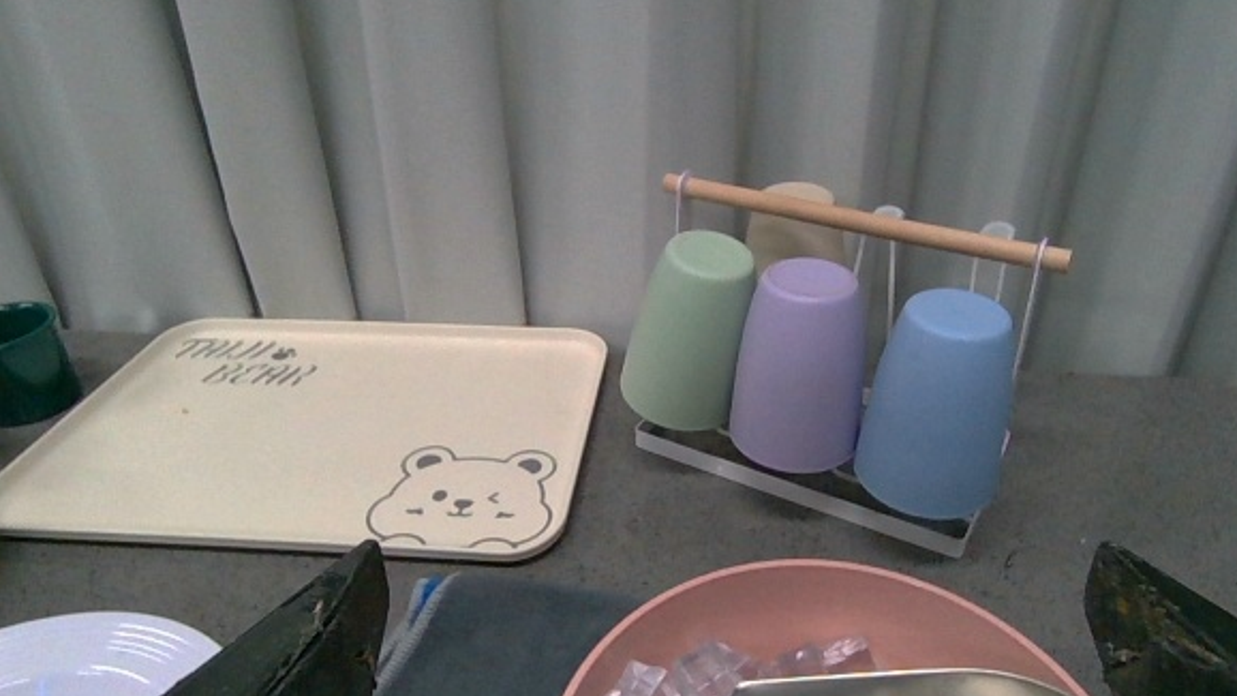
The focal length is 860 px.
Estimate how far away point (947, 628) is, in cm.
34.3
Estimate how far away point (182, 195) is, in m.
0.668
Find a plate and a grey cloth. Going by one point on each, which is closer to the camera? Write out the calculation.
Plate: at (285, 435), depth ≈ 61.2 cm
Grey cloth: at (484, 652), depth ≈ 42.5 cm
Compare the depths: 42.5 < 61.2
Closer to the camera: grey cloth
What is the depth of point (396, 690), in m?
0.406
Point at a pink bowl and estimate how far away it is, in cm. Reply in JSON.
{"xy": [765, 607], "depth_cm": 36.0}
